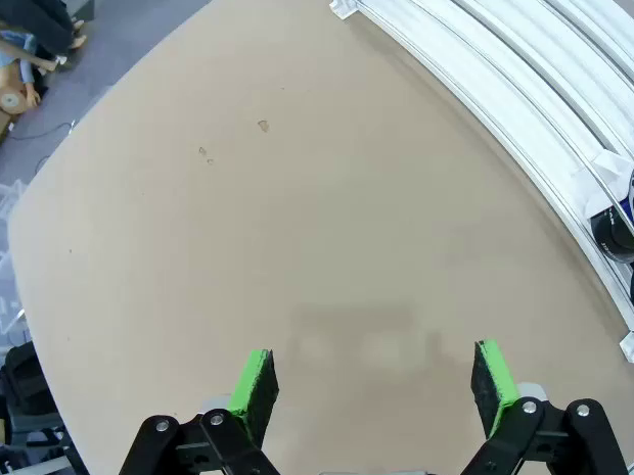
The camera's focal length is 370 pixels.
- distance from camera to the spot at pixel (x=122, y=439): 28 centimeters
- distance from camera to the spot at pixel (x=166, y=121): 32 centimeters
- distance from camera to the spot at pixel (x=516, y=435): 8 centimeters
- distance from camera to the spot at pixel (x=49, y=393): 105 centimeters
